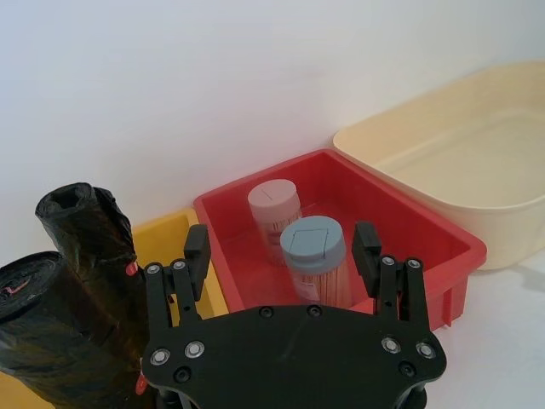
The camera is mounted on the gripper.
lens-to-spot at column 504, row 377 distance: 0.22 m
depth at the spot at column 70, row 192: 0.25 m
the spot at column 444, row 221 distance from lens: 0.26 m
